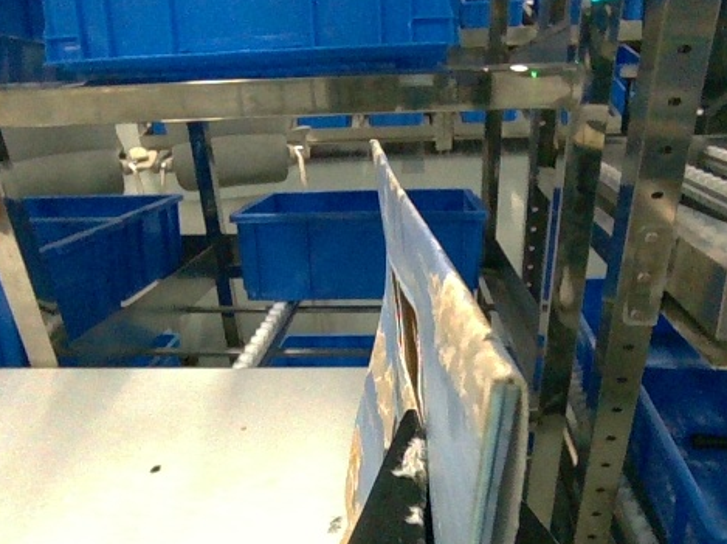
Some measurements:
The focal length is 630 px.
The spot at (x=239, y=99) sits 63.1 cm from the camera.
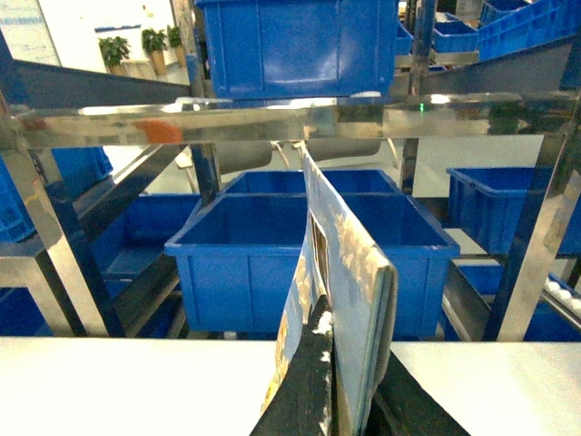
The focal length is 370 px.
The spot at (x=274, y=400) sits 6.4 cm from the camera.
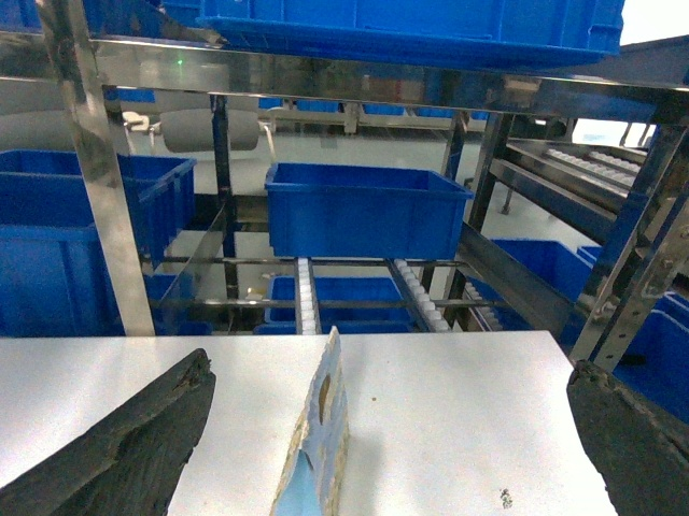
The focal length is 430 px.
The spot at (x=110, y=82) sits 39.2 cm from the camera.
